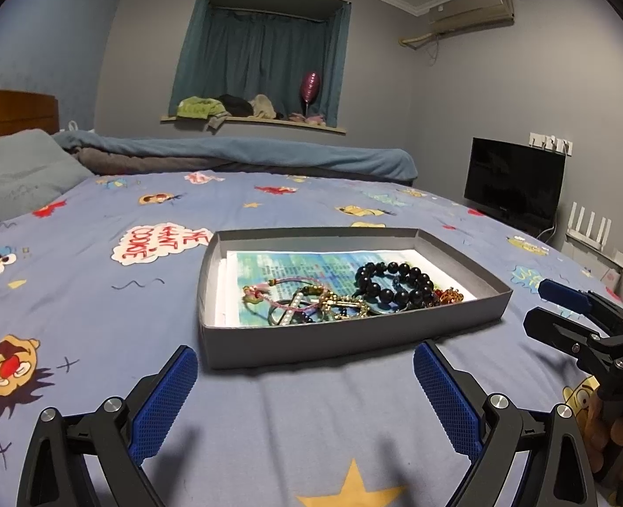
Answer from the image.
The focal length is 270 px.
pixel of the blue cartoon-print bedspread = column 87, row 322
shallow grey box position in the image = column 350, row 338
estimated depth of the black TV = 122.3 centimetres.
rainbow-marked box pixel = Not visible.
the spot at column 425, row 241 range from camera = 37.3 centimetres.
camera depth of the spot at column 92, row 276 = 23.0 centimetres.
